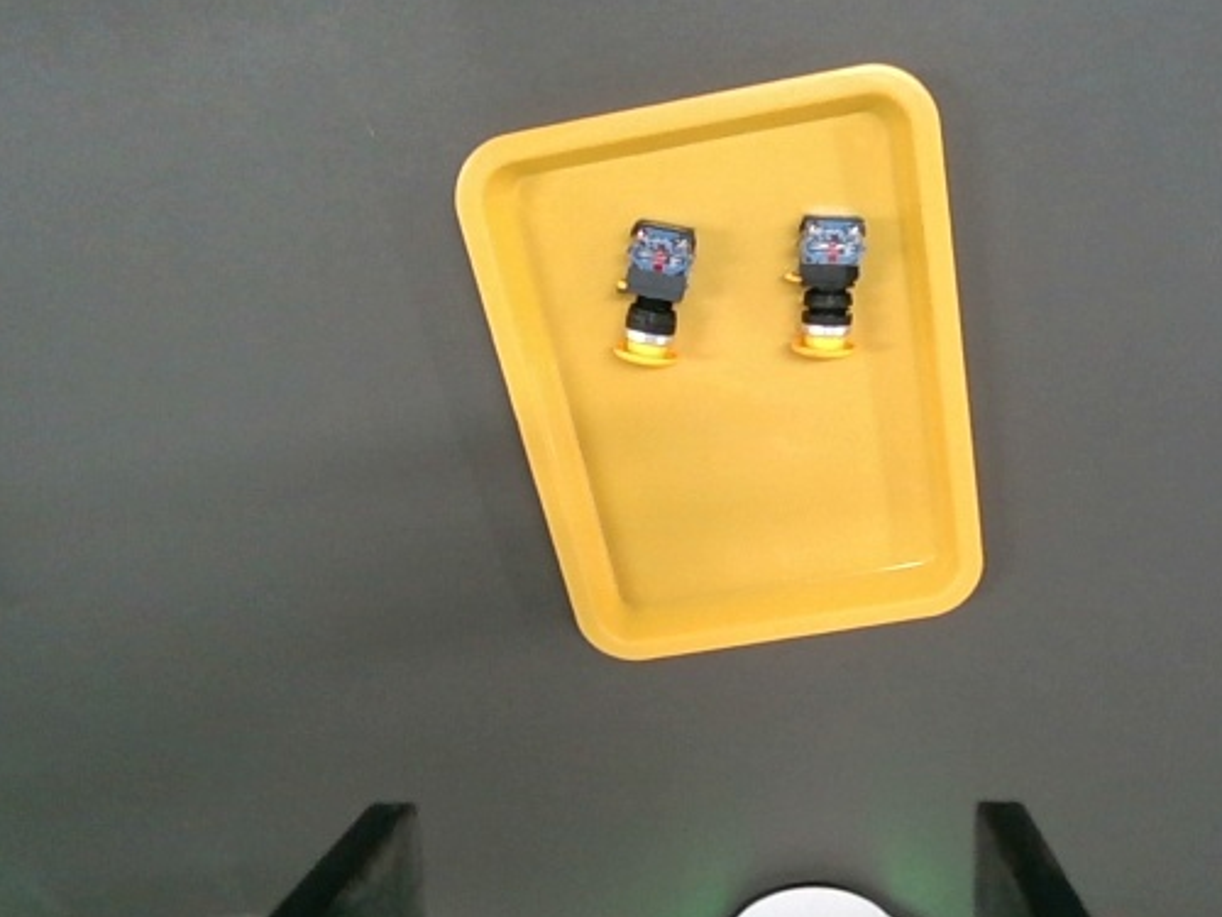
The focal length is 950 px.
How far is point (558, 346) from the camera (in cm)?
57.5
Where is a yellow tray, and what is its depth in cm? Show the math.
Pixel: (749, 492)
Edge pixels: (686, 101), (785, 637)
Size in the image = sqrt((785 - 686)^2 + (637 - 101)^2) = 545 px
True size ≈ 33.3 cm
Depth = focal length * true size / size in the image = 950 * 33.3 / 545 = 58.0 cm
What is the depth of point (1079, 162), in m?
0.531
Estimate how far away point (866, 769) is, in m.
0.700
